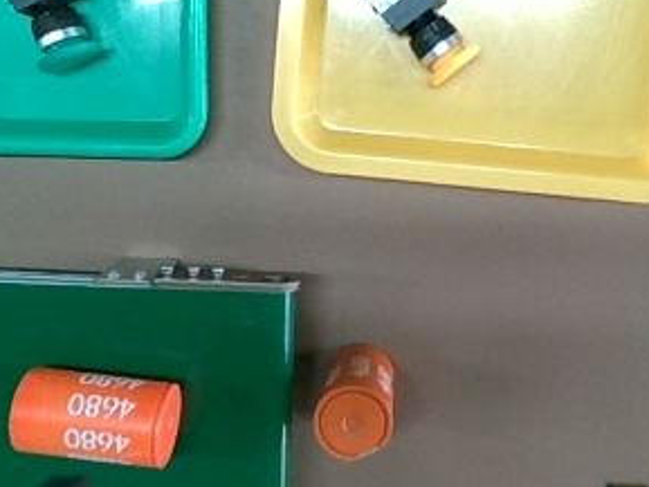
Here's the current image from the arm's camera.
A string stretched from point (223, 3) to point (535, 113) would measure 20.7 cm.
The distance from point (454, 315) to point (454, 337) is 1.5 cm.
Point (64, 340) appears at a camera distance of 51.7 cm.
Seen from the camera, point (223, 3) lies at a depth of 54.2 cm.
The real-world distance between point (245, 283) and point (64, 340) is approximately 10.9 cm.
The estimated depth of point (245, 283) from the camera is 50.6 cm.
Along the camera's viewing axis, point (454, 315) is 56.5 cm out.
By my estimate, point (454, 337) is 56.8 cm from the camera.
